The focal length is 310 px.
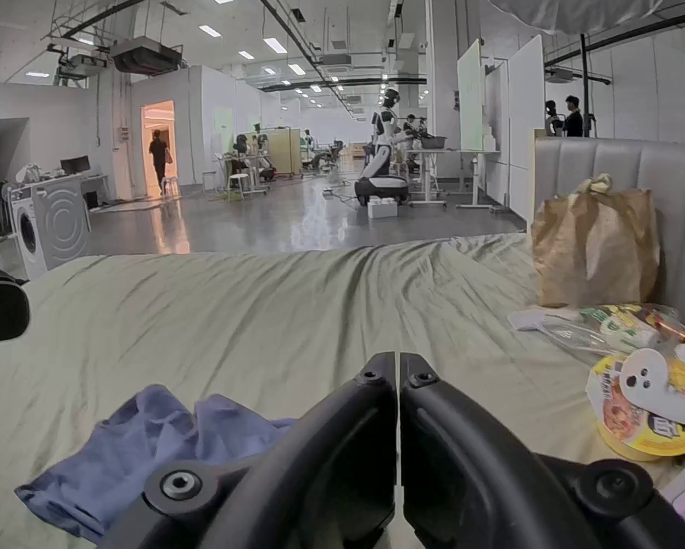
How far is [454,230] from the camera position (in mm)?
2784

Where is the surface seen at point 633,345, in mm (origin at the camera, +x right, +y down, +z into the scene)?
(397, 122, 303)

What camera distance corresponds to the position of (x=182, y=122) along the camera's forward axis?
237.58 inches

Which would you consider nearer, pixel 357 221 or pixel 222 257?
pixel 222 257

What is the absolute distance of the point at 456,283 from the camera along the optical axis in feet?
2.325

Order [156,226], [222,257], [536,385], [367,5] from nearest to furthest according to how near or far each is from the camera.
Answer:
[536,385], [222,257], [156,226], [367,5]

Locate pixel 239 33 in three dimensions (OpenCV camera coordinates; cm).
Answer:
(-276.6, -552.5, 574.7)

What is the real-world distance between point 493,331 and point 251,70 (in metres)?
8.346

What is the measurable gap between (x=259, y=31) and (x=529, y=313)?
8.107m

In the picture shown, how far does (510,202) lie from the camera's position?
120.47 inches

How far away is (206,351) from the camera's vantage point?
54.6 cm

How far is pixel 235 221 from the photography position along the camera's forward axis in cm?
399.5

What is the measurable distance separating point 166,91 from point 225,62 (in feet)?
5.438

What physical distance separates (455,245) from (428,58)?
5.649m

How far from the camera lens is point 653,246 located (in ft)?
1.244

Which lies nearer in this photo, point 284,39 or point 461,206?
point 461,206

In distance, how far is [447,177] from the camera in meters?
5.027

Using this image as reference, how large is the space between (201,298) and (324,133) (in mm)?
6830

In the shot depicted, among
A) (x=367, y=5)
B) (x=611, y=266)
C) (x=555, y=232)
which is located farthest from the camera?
(x=367, y=5)

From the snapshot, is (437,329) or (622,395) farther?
(437,329)

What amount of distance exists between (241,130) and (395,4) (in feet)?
15.157

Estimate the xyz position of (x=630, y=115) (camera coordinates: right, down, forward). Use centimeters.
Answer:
(667.4, -351.0, 440.2)

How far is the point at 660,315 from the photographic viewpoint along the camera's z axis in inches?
12.93
